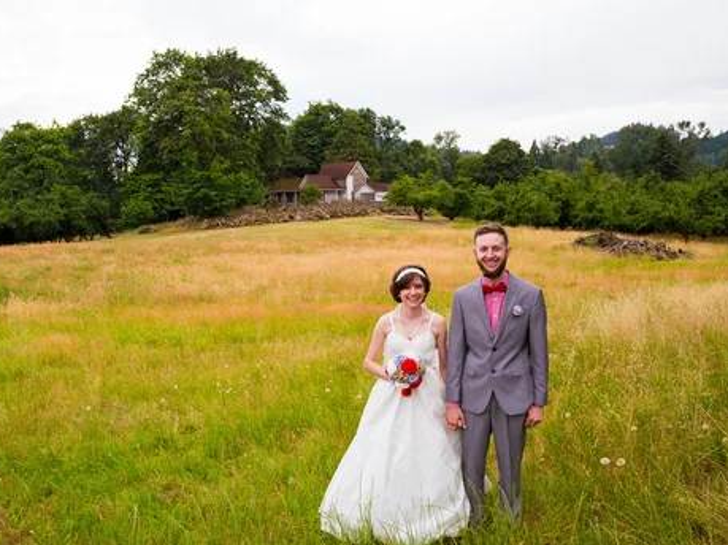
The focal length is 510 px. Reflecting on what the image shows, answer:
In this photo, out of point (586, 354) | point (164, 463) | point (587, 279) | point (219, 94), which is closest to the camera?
point (164, 463)

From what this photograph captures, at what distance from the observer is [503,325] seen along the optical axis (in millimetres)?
3523

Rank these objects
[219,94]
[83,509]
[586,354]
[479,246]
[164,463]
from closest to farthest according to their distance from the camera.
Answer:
[479,246] → [83,509] → [164,463] → [586,354] → [219,94]

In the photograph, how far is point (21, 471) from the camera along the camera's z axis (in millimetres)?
5244

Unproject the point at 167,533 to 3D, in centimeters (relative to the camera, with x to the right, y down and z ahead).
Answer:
(-162, 215, 409)

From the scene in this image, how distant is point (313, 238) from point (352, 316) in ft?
81.8

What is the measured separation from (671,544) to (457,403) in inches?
62.9

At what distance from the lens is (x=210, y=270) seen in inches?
790

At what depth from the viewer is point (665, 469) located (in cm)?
432

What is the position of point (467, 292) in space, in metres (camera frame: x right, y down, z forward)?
(0.71, 0.14, 3.64)

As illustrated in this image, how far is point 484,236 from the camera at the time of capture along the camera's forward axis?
139 inches

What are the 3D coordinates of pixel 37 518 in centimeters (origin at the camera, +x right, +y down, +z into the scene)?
(-294, 222, 438)

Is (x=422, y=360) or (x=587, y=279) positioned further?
(x=587, y=279)

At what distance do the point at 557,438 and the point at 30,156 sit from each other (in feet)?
212

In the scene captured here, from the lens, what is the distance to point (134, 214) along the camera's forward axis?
54401 millimetres

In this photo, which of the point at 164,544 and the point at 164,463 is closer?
the point at 164,544

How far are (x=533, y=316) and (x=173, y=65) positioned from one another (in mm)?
60686

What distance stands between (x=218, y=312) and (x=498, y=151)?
7566 cm

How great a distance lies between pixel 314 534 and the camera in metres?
3.81

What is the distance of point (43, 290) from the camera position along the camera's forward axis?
51.0 feet

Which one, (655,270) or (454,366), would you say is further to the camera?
(655,270)

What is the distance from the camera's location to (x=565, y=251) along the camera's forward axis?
27.2 m

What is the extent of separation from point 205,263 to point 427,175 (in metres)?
42.2
